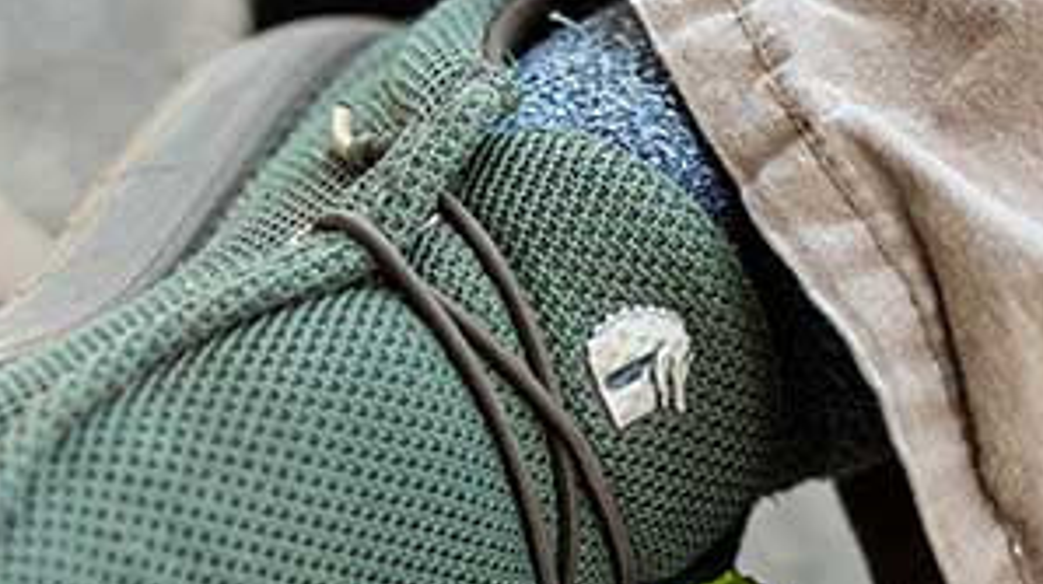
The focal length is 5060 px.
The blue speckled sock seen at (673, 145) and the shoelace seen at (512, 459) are 6.2cm apart.
